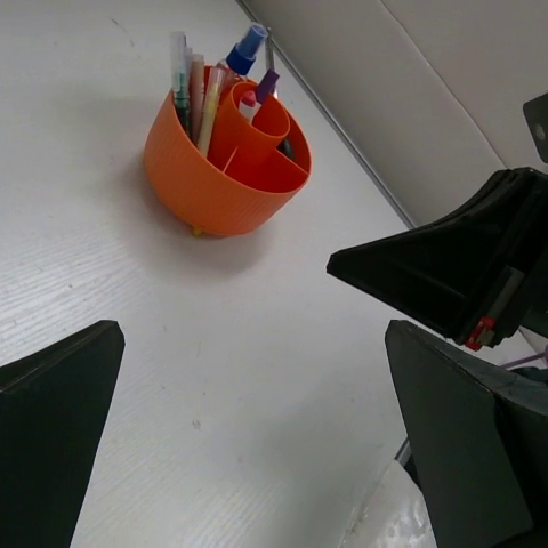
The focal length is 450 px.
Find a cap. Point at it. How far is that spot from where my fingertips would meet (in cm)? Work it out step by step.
Where the fingertips would meet: at (252, 329), depth ≈ 14.9 cm
Cap: at (240, 59), depth ≈ 38.9 cm
Ahead = object depth - fingertip depth = 38.9 - 14.9 = 24.0 cm
Right of the fingertips ≈ -2.0 cm
Down from the fingertips ≈ -20.9 cm
Total distance = √(ahead² + right² + down²) = √(24.0² + (-2.0)² + (-20.9)²) = 31.9 cm
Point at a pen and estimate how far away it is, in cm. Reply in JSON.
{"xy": [217, 77], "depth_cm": 38.8}
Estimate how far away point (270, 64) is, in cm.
67.8
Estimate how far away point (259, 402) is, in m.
0.401
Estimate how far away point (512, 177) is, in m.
0.240
